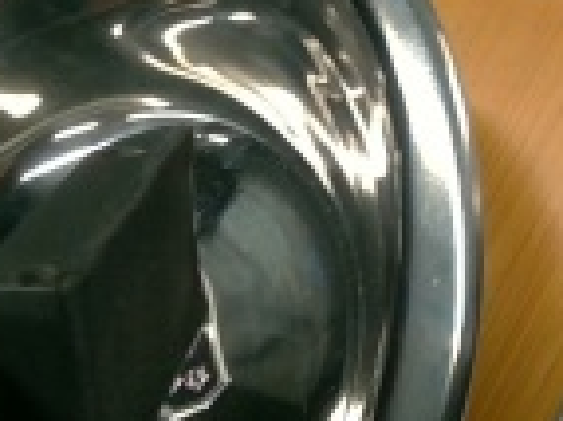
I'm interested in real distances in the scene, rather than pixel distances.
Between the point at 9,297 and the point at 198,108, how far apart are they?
0.235 feet

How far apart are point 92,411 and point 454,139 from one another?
4.1 cm

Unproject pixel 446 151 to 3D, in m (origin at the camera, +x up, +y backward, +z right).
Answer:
(0.006, -0.082, 0.016)

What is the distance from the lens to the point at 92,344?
7.5cm

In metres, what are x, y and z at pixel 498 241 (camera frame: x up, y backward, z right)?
(-0.005, -0.126, 0.032)

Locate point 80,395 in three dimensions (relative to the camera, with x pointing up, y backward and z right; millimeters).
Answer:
(-15, -74, -16)

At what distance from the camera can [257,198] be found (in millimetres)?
137

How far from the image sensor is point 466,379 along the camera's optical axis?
0.251 feet

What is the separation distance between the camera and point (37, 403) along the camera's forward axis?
75mm

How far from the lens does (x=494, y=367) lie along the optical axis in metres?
0.120

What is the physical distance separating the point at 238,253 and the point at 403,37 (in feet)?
0.205

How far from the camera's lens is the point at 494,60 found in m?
0.135

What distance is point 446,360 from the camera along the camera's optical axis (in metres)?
0.076

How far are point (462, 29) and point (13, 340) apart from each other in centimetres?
9.3

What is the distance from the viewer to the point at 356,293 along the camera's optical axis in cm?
12.5

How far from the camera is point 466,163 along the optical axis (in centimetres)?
8.2

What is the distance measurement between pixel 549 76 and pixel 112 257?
3.15 inches
